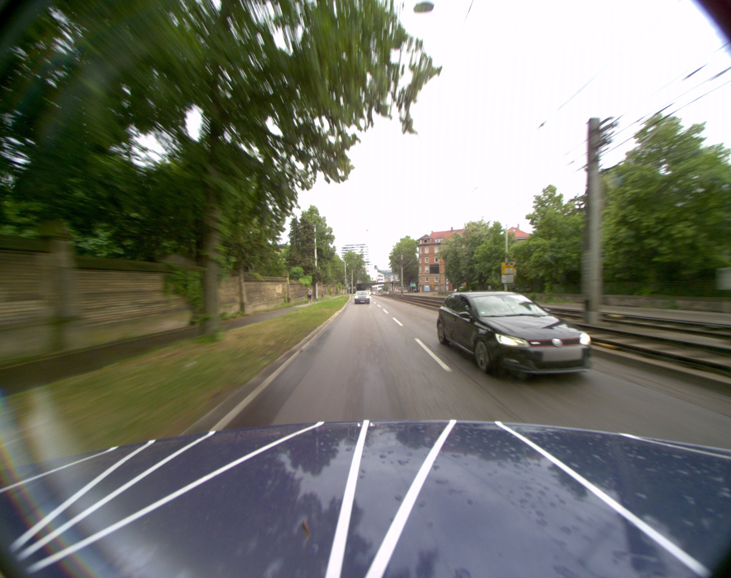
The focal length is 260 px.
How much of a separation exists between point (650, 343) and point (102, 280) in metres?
14.8

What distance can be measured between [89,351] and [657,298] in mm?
30501

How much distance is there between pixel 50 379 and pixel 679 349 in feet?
43.2

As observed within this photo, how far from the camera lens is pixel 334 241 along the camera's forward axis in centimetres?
4298

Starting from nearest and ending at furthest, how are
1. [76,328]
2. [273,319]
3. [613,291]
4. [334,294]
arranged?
1. [76,328]
2. [273,319]
3. [613,291]
4. [334,294]

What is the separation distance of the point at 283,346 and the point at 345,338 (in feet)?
7.72

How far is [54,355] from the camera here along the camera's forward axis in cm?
603

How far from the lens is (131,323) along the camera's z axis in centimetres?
813

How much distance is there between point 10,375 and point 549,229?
35816mm

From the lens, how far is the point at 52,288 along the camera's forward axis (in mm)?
6016

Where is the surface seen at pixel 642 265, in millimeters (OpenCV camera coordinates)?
(21567, -2074, 20056)

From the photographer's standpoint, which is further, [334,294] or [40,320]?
[334,294]

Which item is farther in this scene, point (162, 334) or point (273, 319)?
point (273, 319)

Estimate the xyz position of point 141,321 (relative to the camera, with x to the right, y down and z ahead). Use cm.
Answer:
(-745, 98, 847)

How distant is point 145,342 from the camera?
8.03 metres

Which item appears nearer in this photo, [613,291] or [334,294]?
[613,291]

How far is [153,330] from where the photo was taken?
887cm

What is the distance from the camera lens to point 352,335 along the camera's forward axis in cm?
939

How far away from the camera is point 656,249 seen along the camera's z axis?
678 inches

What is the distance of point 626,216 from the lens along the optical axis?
17846 mm

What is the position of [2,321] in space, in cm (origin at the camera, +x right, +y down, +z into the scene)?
(-746, 60, 526)

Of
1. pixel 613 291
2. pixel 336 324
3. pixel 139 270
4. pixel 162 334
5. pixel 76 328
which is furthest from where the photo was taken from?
pixel 613 291

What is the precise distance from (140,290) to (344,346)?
7.03m
